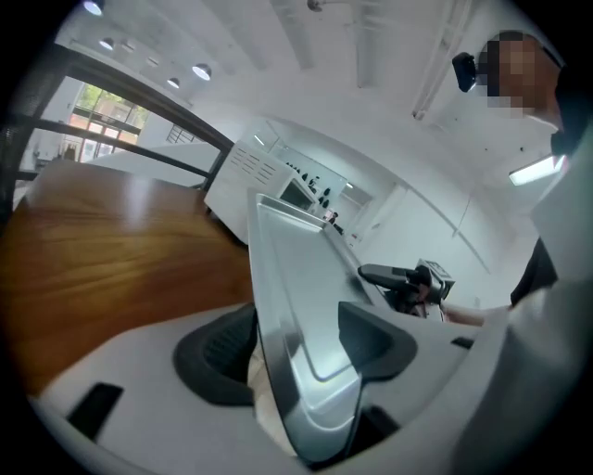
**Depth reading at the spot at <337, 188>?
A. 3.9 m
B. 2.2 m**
A

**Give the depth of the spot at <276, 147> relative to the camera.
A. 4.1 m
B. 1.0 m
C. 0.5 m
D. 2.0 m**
A

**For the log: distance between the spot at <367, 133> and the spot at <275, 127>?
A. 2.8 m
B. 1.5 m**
A

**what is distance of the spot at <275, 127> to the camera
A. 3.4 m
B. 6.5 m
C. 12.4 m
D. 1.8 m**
A

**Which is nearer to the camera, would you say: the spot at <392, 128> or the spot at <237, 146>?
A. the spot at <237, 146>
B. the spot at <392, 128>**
A

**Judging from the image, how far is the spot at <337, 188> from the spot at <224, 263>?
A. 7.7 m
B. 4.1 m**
B

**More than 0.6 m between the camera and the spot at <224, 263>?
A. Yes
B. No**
B

